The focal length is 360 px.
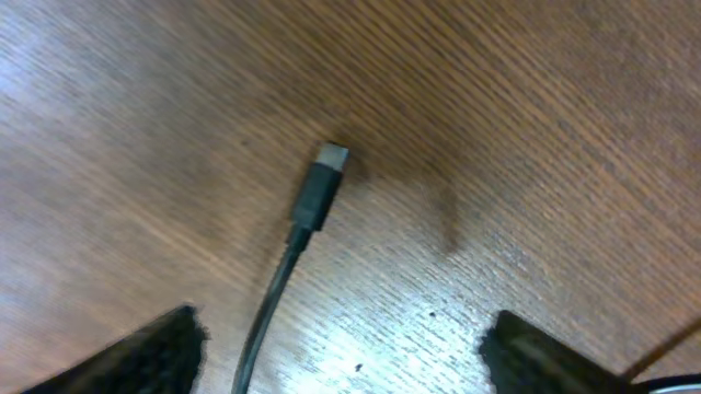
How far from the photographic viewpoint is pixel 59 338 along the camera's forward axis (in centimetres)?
12.3

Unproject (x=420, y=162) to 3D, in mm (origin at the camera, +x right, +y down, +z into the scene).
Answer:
(22, -10, 108)

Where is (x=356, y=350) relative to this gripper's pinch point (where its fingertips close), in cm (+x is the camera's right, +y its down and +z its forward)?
(0.3, 2.0, 3.0)

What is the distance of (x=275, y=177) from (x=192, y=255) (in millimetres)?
39

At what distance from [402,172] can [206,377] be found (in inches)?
3.99

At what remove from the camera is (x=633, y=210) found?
11.2 cm

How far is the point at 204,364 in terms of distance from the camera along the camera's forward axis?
12.6 cm

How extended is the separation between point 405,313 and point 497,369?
3.6 centimetres

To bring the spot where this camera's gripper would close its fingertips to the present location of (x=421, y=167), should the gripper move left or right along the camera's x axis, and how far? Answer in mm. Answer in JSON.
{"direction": "right", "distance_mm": 23}

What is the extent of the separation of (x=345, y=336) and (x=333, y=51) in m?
0.09

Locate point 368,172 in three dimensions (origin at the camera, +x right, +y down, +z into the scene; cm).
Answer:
(0.6, -0.7, 10.9)

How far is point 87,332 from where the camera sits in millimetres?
123

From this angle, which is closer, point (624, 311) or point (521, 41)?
point (521, 41)

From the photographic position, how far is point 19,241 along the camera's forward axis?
0.11m

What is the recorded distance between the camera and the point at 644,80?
0.336ft

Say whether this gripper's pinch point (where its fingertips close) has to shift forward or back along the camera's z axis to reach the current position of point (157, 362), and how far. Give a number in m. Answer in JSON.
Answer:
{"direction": "back", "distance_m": 0.022}

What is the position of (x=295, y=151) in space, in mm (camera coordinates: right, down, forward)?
(-16, -13, 107)

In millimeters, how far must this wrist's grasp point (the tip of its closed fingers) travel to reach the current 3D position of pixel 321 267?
26

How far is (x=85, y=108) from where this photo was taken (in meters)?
0.10

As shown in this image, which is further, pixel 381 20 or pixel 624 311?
pixel 624 311

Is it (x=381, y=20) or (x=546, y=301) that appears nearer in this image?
(x=381, y=20)

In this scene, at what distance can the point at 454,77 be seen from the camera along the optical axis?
0.334ft

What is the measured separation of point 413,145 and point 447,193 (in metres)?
0.02

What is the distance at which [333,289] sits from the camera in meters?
0.12

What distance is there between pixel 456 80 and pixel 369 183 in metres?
0.04
